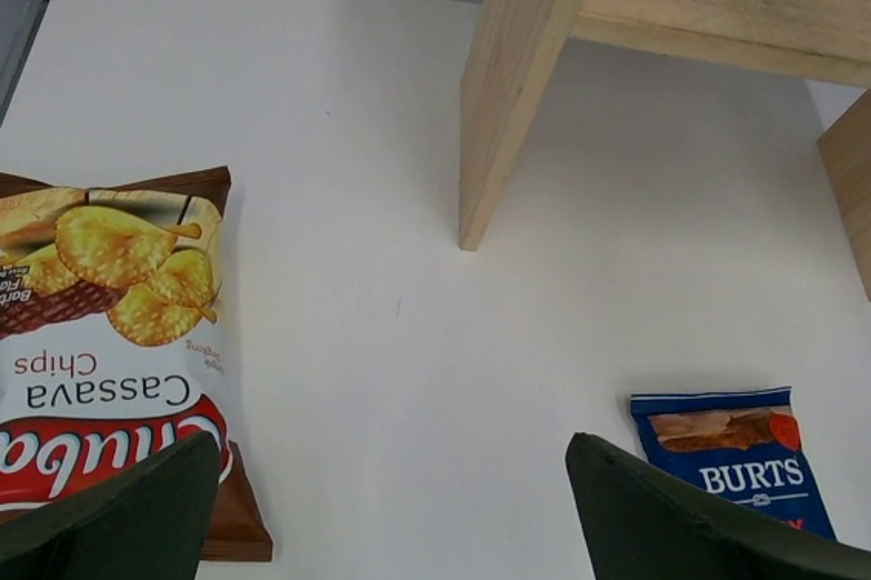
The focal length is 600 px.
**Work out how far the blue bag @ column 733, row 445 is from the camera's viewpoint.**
0.434 meters

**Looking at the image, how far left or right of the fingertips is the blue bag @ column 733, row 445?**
Right: 0.240 meters

